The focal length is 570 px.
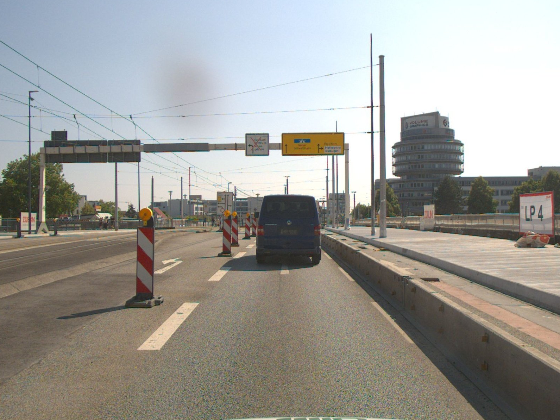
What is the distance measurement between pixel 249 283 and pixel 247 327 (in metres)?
4.31

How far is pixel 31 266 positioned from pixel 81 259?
1.91 m

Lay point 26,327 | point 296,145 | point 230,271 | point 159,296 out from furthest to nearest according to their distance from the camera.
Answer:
point 296,145
point 230,271
point 159,296
point 26,327

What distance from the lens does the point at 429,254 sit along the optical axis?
17909mm

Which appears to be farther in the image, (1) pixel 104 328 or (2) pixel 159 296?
(2) pixel 159 296

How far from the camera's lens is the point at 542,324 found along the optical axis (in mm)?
8146

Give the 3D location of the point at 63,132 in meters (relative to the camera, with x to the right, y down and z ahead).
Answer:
(-20.59, -7.03, 54.33)

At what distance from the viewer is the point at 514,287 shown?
36.6 ft

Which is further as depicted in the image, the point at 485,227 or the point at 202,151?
the point at 202,151

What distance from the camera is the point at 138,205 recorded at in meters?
9.18

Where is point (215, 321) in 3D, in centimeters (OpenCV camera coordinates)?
(-89, 147, 789)

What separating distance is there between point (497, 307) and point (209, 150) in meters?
45.3

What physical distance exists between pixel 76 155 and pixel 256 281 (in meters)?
46.3

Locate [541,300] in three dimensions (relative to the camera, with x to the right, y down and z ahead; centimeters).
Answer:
(464, 154, 1000)

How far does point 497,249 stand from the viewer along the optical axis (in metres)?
18.5

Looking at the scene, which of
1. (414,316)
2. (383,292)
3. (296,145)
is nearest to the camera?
(414,316)

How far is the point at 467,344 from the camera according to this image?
5.74 meters

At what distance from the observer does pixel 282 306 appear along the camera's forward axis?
9.04 metres

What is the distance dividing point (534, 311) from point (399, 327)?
305 cm

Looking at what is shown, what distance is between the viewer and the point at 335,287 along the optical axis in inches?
446

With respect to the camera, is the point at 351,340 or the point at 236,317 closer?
the point at 351,340

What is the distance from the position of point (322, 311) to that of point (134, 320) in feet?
9.00

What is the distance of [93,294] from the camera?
1012 cm
